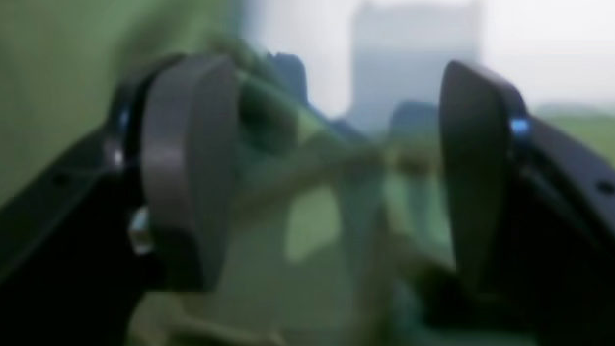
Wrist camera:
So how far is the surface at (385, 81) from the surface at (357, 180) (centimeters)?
3.2 centimeters or so.

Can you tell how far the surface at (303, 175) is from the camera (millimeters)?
Approximately 165 millimeters.

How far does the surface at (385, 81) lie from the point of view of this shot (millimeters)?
The depth is 167 millimeters.

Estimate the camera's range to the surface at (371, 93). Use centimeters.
Approximately 16.9 centimeters.

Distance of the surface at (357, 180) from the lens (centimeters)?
It's 16.3 centimeters away.

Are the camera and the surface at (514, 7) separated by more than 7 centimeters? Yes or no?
Yes

